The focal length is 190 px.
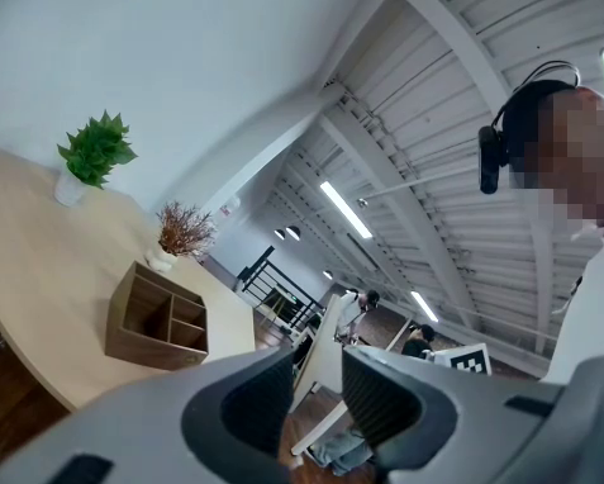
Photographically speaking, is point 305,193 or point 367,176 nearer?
point 367,176

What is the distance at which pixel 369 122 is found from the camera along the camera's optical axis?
1950mm

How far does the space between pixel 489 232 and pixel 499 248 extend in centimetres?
30.1

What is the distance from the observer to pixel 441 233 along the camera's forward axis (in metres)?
2.412

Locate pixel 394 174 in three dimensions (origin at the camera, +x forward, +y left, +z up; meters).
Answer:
(2.161, -1.130, 0.865)

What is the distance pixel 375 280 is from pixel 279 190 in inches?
121.35

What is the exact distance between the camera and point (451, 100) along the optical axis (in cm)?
111.5

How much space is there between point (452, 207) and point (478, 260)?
1.035 meters

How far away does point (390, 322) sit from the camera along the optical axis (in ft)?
13.302

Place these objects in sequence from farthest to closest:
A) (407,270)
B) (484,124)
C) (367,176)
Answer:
(407,270) → (367,176) → (484,124)

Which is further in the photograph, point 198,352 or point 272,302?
point 272,302

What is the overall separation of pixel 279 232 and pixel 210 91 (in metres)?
3.448

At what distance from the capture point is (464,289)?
2724 mm

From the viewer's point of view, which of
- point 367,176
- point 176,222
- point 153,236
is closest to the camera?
point 176,222

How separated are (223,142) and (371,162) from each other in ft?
5.158

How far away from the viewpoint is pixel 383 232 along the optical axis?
356.2cm

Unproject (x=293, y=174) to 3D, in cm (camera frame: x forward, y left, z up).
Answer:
(405.2, 20.6, 146.1)

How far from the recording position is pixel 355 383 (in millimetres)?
87

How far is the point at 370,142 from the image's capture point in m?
2.064

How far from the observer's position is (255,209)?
4.267 meters

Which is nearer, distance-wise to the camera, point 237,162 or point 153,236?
point 153,236

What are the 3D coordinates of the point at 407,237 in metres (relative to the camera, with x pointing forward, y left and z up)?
(3.073, -1.845, 0.098)

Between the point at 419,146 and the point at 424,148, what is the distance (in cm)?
6.2
